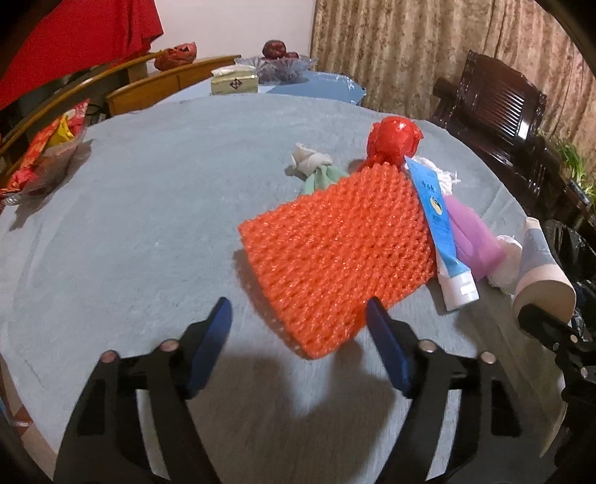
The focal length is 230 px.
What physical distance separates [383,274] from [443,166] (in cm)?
25.7

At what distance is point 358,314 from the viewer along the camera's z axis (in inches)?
4.86

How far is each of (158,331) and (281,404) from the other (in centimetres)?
9.1

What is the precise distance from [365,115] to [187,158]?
0.333 metres

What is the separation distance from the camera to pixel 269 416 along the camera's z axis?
0.098 meters

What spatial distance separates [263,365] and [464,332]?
145 mm

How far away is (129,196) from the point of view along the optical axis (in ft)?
0.686

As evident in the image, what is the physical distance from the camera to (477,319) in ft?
0.444

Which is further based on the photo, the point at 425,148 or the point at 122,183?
the point at 425,148

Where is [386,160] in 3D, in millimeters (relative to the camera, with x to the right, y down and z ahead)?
(76, -74, 181)

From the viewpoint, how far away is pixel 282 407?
10.2 cm

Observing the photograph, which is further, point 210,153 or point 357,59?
point 357,59

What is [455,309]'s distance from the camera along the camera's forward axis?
0.466 ft

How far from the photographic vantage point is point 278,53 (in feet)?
1.704

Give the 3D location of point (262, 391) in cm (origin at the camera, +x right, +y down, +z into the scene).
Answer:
(-2.0, 8.2, 10.8)

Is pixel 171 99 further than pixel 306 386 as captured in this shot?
Yes

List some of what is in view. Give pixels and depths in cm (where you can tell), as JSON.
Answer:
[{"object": "counter", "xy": [130, 223], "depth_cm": 18.2}, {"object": "blue tube", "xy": [440, 223], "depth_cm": 15.6}, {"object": "orange foam net", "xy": [335, 253]}, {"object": "green-and-white wad", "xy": [317, 171], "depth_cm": 20.5}, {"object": "purple wrapper", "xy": [473, 238], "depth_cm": 15.9}, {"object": "red plastic ball", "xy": [393, 140], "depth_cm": 17.2}]

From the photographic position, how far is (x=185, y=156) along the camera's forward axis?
0.262 m
